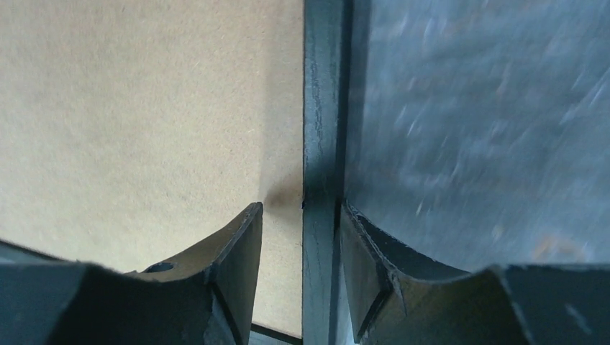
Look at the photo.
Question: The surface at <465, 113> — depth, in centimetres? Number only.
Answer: 12.1

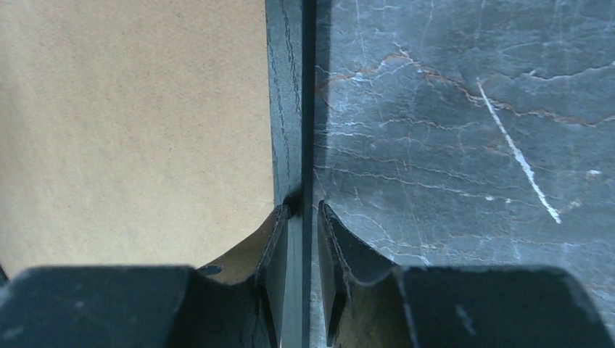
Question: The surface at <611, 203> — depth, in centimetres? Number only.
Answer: 11.8

